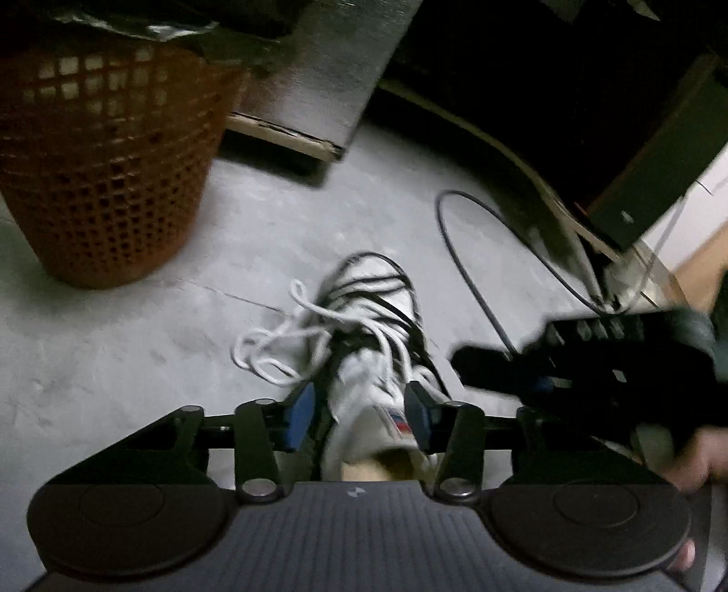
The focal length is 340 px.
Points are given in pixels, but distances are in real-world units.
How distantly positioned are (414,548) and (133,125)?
211mm

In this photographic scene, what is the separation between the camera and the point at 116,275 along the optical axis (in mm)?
235

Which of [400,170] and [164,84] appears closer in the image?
[164,84]

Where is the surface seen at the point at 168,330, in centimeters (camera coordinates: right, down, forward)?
(-15.9, 2.1, 25.3)

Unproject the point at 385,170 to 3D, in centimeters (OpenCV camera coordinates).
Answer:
(4.3, -22.4, 53.4)

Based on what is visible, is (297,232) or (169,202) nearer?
(169,202)

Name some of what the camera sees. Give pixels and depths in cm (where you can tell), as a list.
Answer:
- orange mesh basket (99, 173)
- black cable (473, 288)
- grey box (318, 73): 30.6 cm

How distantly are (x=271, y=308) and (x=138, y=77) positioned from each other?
0.230m

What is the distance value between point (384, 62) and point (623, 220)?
1.699 feet

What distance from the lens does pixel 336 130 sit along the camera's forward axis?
0.363m

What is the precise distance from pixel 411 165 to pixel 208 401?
0.521 meters

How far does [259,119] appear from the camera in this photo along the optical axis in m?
0.351

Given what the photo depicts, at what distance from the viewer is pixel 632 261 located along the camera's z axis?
0.658m

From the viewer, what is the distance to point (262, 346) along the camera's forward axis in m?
0.283

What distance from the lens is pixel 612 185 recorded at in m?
0.437

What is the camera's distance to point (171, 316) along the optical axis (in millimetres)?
261

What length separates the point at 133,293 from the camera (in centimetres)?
25.4

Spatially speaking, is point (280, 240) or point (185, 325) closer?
point (185, 325)
